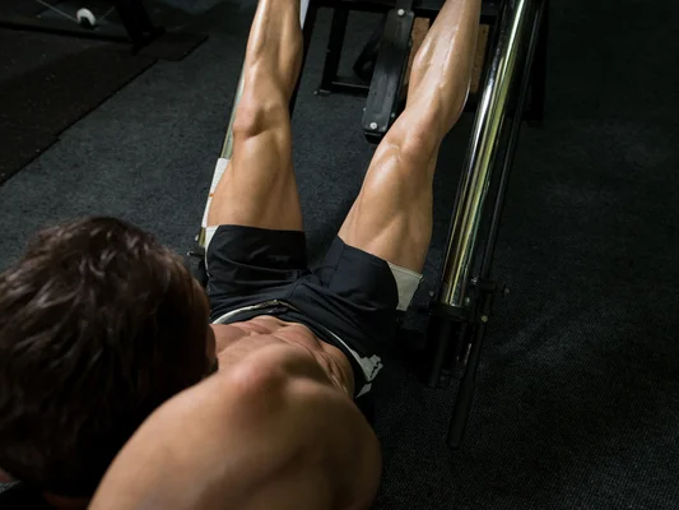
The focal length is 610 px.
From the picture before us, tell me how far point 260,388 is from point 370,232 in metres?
0.68

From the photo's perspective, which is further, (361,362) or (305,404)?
(361,362)

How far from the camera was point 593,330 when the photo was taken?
139 centimetres

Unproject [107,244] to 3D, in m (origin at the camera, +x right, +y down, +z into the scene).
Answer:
(-0.19, -0.01, 0.50)

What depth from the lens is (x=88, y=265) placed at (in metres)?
0.47

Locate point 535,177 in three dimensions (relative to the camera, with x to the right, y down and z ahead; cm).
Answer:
(58, -23, 183)

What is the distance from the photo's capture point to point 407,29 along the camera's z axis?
1.39 m

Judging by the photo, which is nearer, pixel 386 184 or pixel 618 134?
pixel 386 184

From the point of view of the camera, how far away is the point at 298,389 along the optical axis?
48cm

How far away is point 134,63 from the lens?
245 cm

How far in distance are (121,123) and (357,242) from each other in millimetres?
1357

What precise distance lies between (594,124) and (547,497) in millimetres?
1384

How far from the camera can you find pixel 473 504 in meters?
1.08

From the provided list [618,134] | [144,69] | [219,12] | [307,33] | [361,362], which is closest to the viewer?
[361,362]

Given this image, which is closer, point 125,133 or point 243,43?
point 125,133

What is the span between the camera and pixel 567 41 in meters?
2.54

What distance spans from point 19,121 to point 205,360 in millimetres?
1948

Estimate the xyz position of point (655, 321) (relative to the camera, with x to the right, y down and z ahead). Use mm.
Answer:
(717, 152, 1399)

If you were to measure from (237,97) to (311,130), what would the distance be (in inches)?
28.1

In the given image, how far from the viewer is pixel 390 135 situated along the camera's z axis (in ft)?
3.86

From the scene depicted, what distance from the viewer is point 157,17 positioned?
286 cm

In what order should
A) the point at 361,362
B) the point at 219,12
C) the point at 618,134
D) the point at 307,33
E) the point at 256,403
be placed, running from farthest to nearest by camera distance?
1. the point at 219,12
2. the point at 618,134
3. the point at 307,33
4. the point at 361,362
5. the point at 256,403

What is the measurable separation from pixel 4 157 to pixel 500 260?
157 cm
